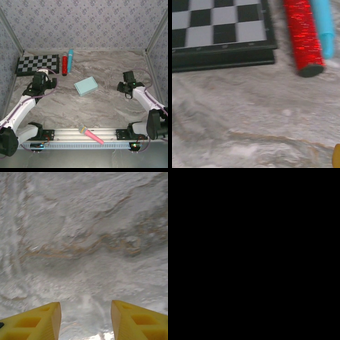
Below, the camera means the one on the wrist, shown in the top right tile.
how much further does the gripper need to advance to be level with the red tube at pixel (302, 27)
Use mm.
231 millimetres
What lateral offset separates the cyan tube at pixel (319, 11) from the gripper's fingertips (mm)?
133 millimetres right
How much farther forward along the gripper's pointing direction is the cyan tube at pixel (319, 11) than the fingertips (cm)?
26.3 centimetres
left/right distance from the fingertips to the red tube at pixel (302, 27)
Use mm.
96 millimetres right
